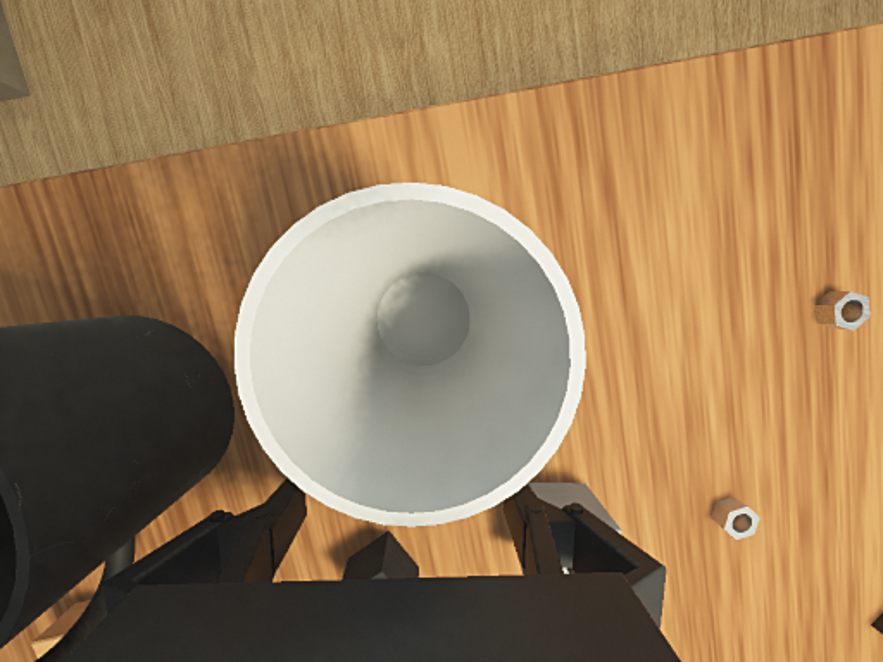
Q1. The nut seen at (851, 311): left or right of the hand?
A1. right

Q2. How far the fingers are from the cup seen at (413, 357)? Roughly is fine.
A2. 6 centimeters

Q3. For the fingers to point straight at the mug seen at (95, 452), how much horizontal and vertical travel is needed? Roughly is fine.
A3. left: 9 centimeters; up: 4 centimeters

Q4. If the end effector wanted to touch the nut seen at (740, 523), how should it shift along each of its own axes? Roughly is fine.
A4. right: 17 centimeters; down: 3 centimeters; forward: 1 centimeter

